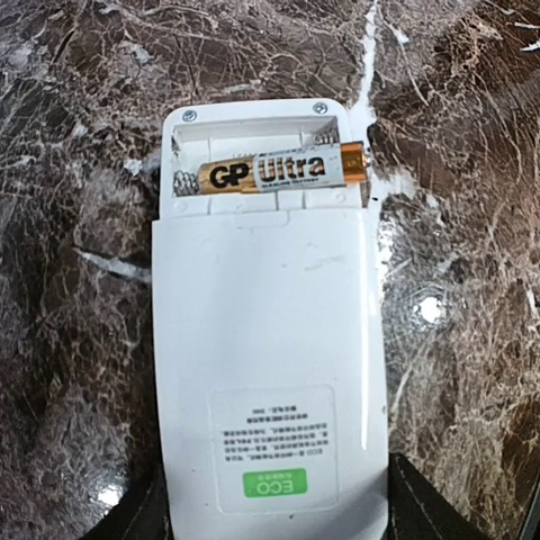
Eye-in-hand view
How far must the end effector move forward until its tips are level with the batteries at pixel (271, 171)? It's 3.3 cm.
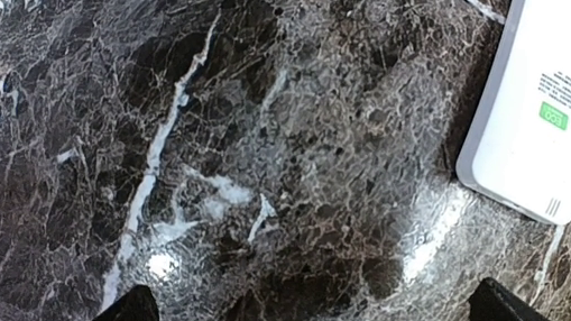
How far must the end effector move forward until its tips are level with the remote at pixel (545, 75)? It's 6.1 cm.
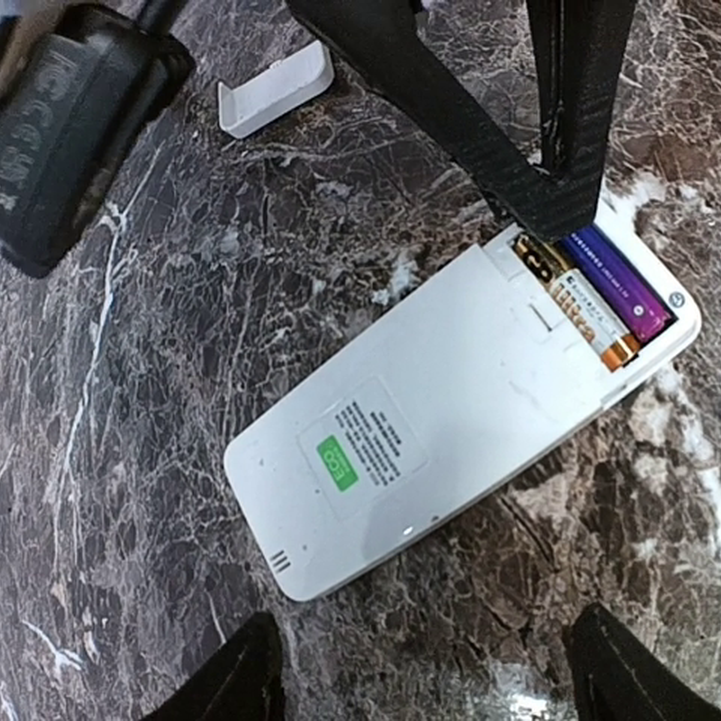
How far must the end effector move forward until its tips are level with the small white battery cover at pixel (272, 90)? It's 16.6 cm.
